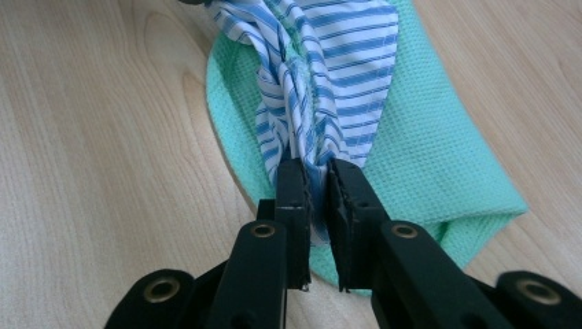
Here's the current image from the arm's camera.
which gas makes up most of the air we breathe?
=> nitrogen
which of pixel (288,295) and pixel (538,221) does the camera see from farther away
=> Pixel (538,221).
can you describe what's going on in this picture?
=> a black two-jaw gripper is pinching a bunched-up blue and white striped cloth. under it there's a mint green textured cloth lying on a light wooden surface.
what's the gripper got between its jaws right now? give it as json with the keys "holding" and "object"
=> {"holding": true, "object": "striped cloth"}
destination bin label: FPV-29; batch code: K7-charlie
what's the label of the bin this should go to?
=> FPV-29
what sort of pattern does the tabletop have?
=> pale wood grain
